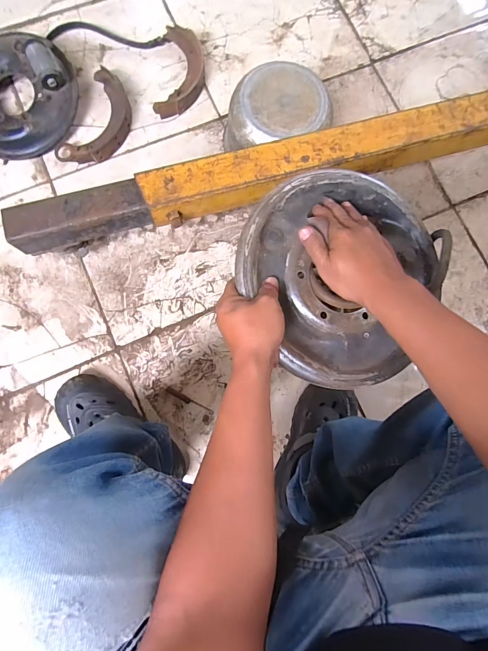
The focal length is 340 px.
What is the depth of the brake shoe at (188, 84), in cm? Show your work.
Edge pixels: (181, 27), (164, 119)
True size across the line of sight ≈ 21.2 cm
Size in pixels = √((181 − 164)² + (119 − 27)²) = 94 px
Distance from the camera = focal length × true size ÷ size in pixels = 340 × 21.2 ÷ 94 = 76.7 cm
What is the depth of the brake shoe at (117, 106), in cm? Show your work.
Edge pixels: (110, 71), (63, 162)
True size across the line of sight ≈ 22.6 cm
Size in pixels = √((110 − 63)² + (162 − 71)²) = 102 px
Distance from the camera = focal length × true size ÷ size in pixels = 340 × 22.6 ÷ 102 = 75.3 cm
